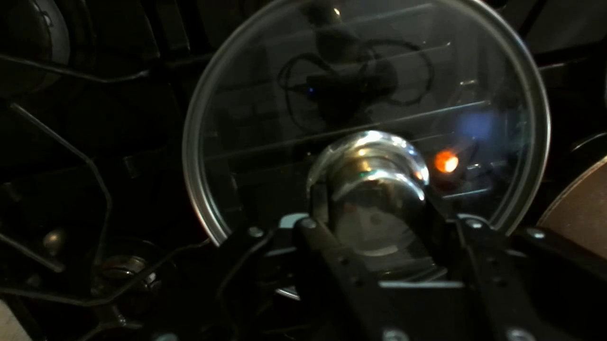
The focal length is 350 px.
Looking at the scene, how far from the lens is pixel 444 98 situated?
0.19 meters

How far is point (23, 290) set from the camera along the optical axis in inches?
11.15

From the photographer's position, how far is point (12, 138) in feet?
0.89

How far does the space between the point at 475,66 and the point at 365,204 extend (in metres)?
0.09

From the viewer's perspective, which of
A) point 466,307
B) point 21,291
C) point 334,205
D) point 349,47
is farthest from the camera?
point 21,291

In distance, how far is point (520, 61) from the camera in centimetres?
16.3

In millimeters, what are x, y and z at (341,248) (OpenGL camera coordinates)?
(11, -23, -103)

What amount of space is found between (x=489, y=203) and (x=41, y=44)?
12.22 inches

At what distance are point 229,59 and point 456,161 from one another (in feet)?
0.45

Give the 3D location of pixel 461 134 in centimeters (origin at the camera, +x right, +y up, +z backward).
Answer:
(8.7, 2.1, -19.4)

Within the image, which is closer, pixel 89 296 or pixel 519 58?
pixel 519 58

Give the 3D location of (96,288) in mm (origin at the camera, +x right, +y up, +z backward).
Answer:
(-190, -106, -316)

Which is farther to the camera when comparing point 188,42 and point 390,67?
point 188,42

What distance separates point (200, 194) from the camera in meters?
0.19

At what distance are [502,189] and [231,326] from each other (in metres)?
0.17

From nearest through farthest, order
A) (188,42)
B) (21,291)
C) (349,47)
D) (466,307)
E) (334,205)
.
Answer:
(466,307)
(334,205)
(349,47)
(188,42)
(21,291)

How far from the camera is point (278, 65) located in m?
0.17

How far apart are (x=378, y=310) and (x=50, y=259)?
0.976 ft

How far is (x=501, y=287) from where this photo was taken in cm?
8.6

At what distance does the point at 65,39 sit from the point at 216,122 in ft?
0.52

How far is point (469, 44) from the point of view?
0.17 m

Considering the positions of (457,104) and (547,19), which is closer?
(457,104)

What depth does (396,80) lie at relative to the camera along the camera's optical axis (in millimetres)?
188
